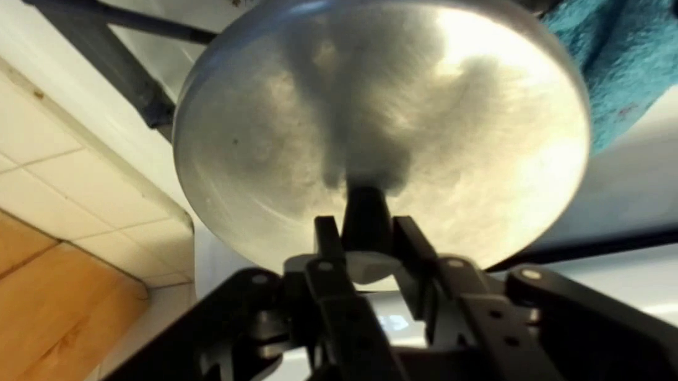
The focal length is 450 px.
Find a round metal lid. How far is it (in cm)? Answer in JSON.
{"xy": [387, 83], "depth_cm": 13.6}
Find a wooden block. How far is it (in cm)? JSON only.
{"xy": [5, 355], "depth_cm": 34.6}
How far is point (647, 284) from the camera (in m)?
0.26
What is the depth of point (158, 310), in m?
0.52
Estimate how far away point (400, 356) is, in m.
0.09
